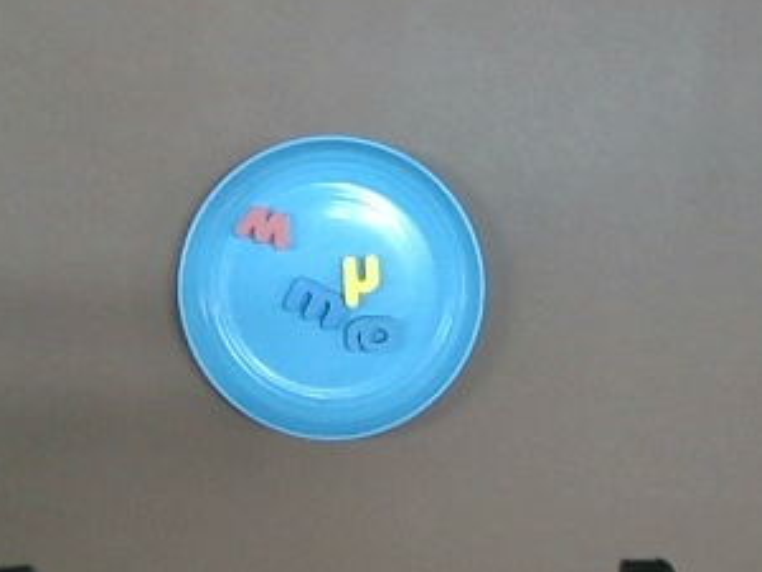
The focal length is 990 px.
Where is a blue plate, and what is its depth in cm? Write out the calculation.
Pixel: (331, 288)
Edge pixels: (179, 288), (483, 288)
Span in pixels = 483 - 179 = 304 px
Real span ≈ 19.8 cm
Distance = focal length · real span / span in pixels = 990 · 19.8 / 304 = 64.5 cm
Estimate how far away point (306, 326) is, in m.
0.66
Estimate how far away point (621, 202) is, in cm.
66.6
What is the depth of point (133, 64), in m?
0.65
